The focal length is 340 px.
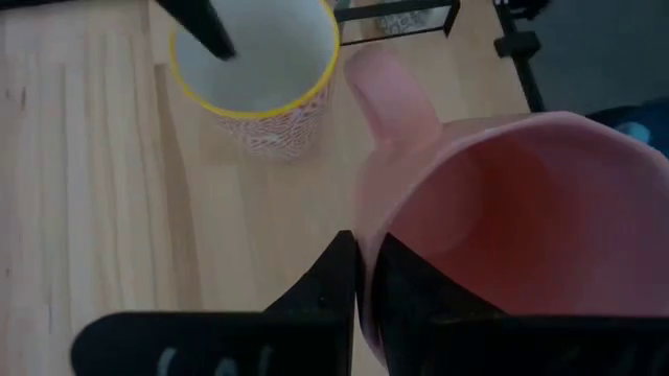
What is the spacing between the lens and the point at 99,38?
1.473ft

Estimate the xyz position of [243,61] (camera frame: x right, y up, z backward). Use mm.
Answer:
(-55, 76, -197)

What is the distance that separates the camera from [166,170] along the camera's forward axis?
41.1 centimetres

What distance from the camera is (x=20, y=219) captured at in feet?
1.287

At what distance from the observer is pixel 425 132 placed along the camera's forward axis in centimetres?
10.6

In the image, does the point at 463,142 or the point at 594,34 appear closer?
the point at 463,142

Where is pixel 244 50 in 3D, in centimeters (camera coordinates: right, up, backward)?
(-5.4, 8.2, -19.7)

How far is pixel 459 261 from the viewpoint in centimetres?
15.7

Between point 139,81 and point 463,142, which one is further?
point 139,81

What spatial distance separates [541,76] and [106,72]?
1.449 metres

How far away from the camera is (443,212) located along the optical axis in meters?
0.168

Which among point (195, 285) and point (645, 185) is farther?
point (195, 285)

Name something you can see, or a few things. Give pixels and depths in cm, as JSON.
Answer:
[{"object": "pink mug", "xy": [523, 230], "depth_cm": 14.6}]

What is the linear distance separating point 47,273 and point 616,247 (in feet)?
1.658

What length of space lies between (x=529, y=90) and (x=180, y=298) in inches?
20.09

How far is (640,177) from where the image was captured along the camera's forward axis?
0.313 feet

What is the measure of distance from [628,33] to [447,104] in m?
1.520

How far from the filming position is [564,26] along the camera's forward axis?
4.519 feet
